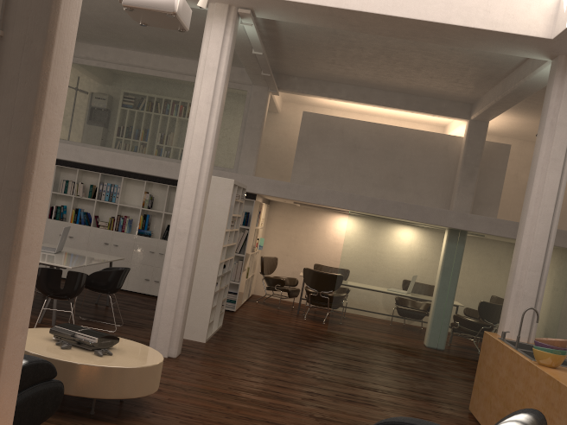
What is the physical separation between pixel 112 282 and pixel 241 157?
6.03 metres

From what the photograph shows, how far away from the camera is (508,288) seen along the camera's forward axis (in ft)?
35.2

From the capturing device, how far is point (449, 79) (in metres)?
14.7

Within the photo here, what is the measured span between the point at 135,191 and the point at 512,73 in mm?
8326

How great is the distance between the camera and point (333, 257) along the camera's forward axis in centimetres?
2090

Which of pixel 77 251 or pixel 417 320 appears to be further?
pixel 417 320

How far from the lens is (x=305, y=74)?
1667 cm

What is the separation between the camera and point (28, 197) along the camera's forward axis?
14.5 ft

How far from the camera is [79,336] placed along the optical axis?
766 centimetres

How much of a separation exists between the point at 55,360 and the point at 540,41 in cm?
709

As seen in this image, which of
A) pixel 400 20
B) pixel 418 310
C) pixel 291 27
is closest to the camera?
pixel 400 20

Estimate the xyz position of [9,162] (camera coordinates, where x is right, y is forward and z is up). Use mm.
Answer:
(-1595, 4395, 292)

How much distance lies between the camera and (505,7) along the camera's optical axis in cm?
982

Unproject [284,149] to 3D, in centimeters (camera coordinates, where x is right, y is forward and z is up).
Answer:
(3, 2102, 172)

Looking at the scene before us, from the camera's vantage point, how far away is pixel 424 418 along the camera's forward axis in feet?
32.7

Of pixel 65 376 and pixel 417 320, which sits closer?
pixel 65 376

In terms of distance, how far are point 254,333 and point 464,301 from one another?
4815 millimetres

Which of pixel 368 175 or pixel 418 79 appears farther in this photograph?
pixel 368 175

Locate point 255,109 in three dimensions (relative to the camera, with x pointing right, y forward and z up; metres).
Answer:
(-0.63, 17.10, 2.28)

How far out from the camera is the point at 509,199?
2068 centimetres

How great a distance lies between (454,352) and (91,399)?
401 inches

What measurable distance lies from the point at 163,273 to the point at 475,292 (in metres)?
8.01

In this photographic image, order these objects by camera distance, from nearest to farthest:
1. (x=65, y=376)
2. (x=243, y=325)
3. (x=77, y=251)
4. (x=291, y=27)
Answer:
(x=65, y=376) → (x=291, y=27) → (x=77, y=251) → (x=243, y=325)
